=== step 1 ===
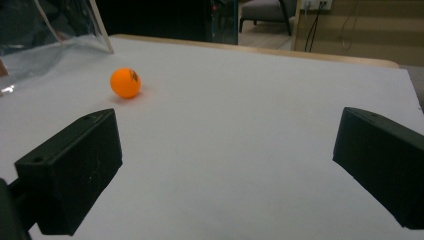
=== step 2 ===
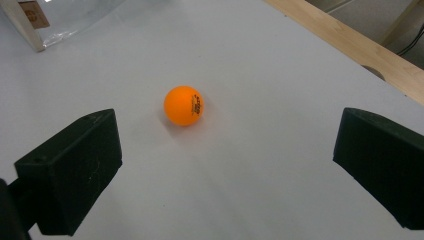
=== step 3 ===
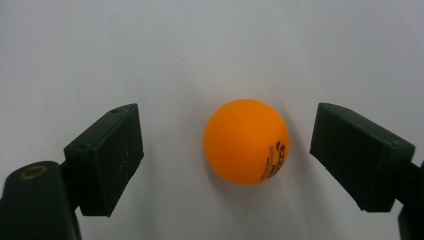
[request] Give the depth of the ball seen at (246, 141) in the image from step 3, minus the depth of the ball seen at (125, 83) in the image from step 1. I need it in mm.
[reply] -198
